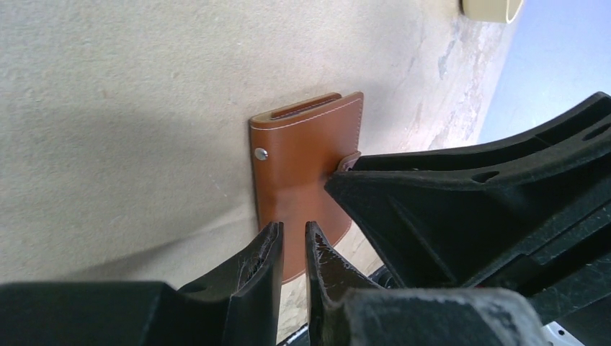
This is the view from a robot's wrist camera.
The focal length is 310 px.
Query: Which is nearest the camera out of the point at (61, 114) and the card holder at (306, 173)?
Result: the point at (61, 114)
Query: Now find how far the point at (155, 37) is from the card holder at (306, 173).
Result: roughly 9.2 cm
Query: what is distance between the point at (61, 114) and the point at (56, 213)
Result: roughly 3.1 cm
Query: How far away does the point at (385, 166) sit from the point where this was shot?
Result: roughly 17.6 cm
